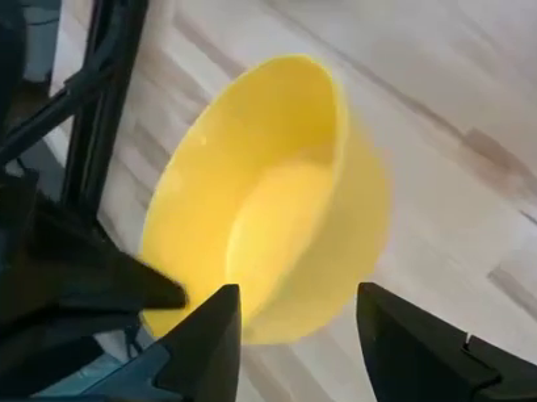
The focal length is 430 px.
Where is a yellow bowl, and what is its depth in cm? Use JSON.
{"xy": [267, 216], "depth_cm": 19.2}
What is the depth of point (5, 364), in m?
0.155
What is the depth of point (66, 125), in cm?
59.1
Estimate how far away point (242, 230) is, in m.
0.201
